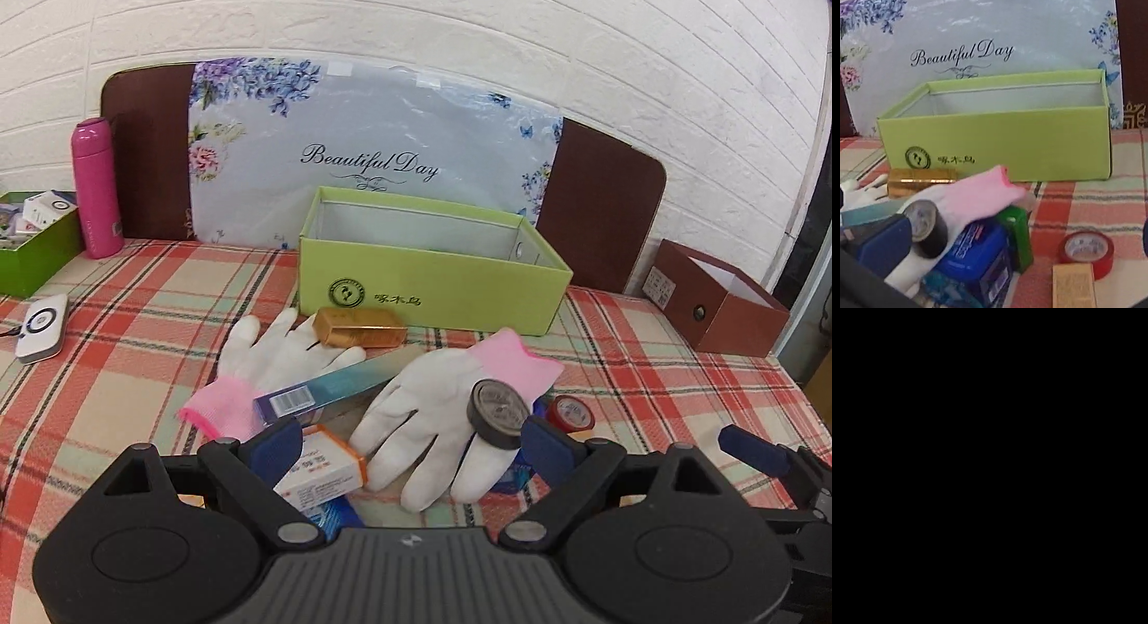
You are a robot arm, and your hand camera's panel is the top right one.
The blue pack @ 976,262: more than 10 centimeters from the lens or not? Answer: yes
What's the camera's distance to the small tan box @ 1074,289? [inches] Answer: 9.5
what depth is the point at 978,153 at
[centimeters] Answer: 42.0
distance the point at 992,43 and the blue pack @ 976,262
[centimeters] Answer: 37.1
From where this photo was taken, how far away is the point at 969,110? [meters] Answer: 0.568
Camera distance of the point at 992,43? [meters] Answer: 0.525
